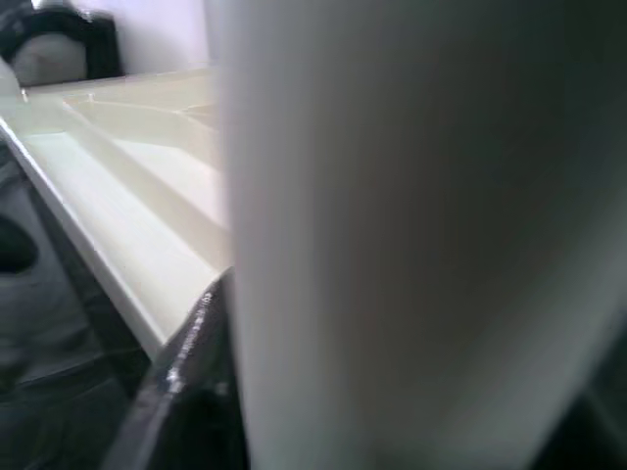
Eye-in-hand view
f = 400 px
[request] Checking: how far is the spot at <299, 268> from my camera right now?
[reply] The spot at <299, 268> is at a depth of 5.3 centimeters.
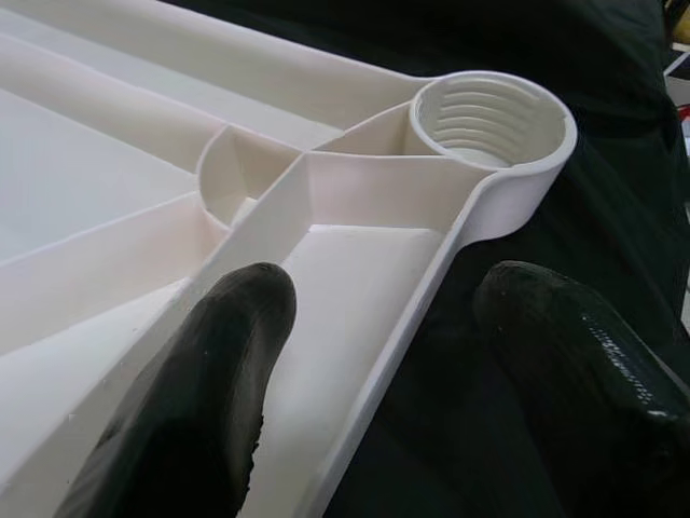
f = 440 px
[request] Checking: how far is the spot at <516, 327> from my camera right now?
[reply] The spot at <516, 327> is at a depth of 8.3 centimeters.
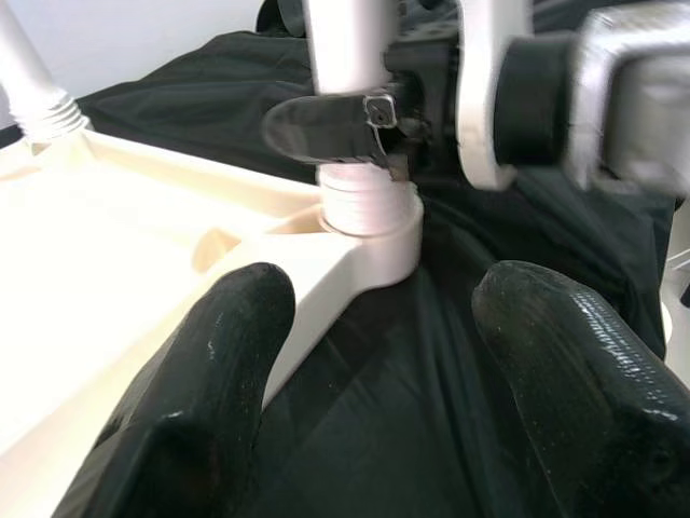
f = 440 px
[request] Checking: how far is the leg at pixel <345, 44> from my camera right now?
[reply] The leg at pixel <345, 44> is at a depth of 17.5 centimeters.
